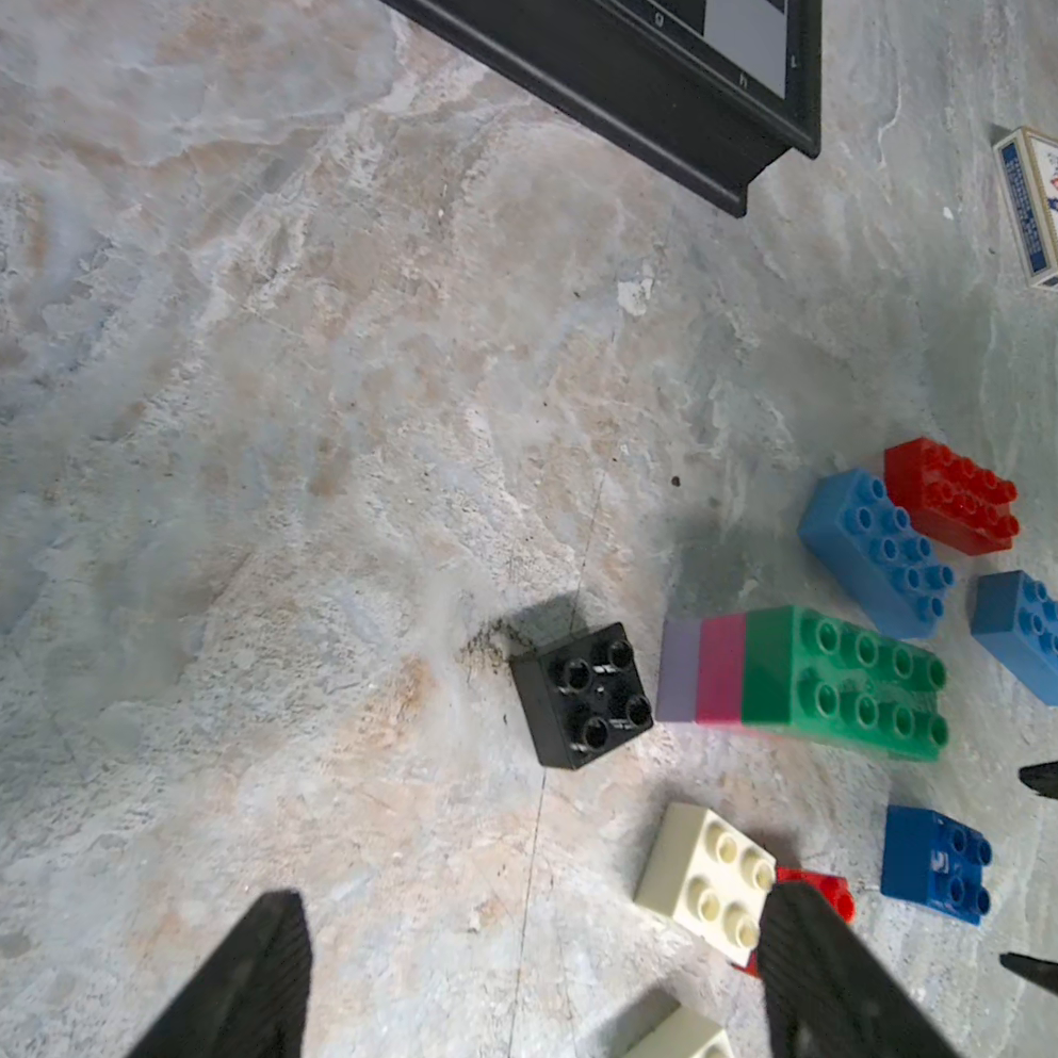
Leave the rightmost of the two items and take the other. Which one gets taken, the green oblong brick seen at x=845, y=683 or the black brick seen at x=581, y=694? the black brick
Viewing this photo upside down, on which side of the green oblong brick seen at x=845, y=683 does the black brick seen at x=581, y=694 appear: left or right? right
